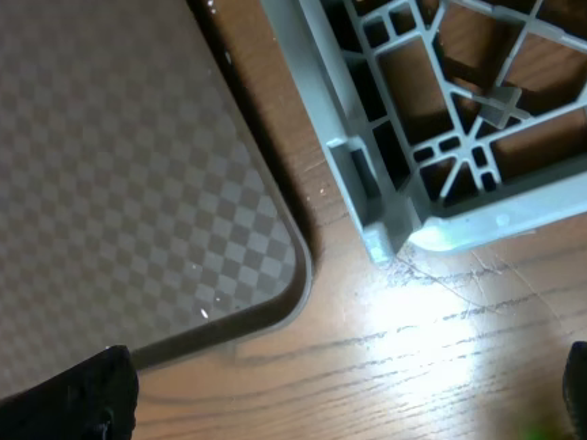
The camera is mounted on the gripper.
- How far apart are the spot at x=370, y=16 and the spot at x=393, y=189 in real space, point to point?
Options: 8.9 centimeters | 4.6 centimeters | 2.4 centimeters
- 8.9 centimeters
- How much distance lies between the spot at x=95, y=14 and the spot at x=110, y=165, point to point?
Options: 5.6 centimeters | 8.9 centimeters
- 8.9 centimeters
- Say the depth of the spot at x=295, y=386.
Options: 15.6 centimeters | 30.5 centimeters
- 30.5 centimeters
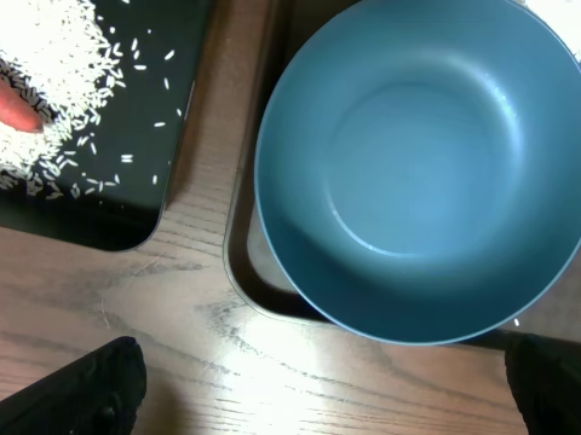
- How far apart are the spot at x=110, y=386 and the spot at x=329, y=97 in real space, point to point?
Options: 12.0 centimeters | 19.6 centimeters | 32.2 centimeters
- 19.6 centimeters
- How much distance lies between the spot at x=189, y=227 and the spot at x=119, y=288, point to point?
Options: 1.9 centimeters | 6.3 centimeters | 3.5 centimeters
- 6.3 centimeters
- Say the depth of the spot at x=274, y=202.
Options: 15.1 centimeters | 22.7 centimeters
- 22.7 centimeters
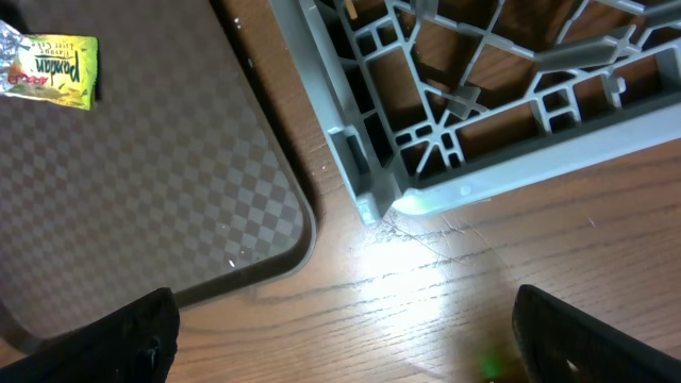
- How far apart are the spot at x=119, y=344 and the spot at x=314, y=118 in real space, point to point?
Options: 9.0 centimeters | 13.4 centimeters | 19.9 centimeters | 6.1 centimeters
- 19.9 centimeters
- How much distance lies between the spot at x=37, y=169 and the spot at x=321, y=226, point to point?
Options: 12.6 centimeters | 27.6 centimeters
- 27.6 centimeters
- Say the depth of the spot at x=37, y=169.
Options: 46.6 centimeters | 31.9 centimeters
- 31.9 centimeters
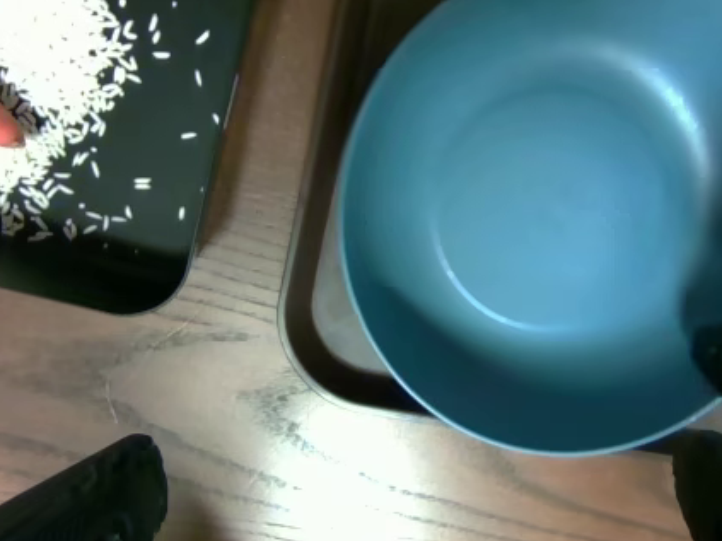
- How far apart are the spot at x=576, y=268 and the spot at x=308, y=215 in real space, point to point?
Options: 7.1 centimeters | 13.3 centimeters
- 13.3 centimeters
- How much distance lies between the spot at x=275, y=63 and the spot at x=628, y=256, point to point?
Options: 27.1 centimeters | 19.2 centimeters | 13.6 centimeters
- 19.2 centimeters
- Say the depth of the spot at x=308, y=215.
Options: 26.0 centimeters | 15.4 centimeters | 9.0 centimeters
- 26.0 centimeters
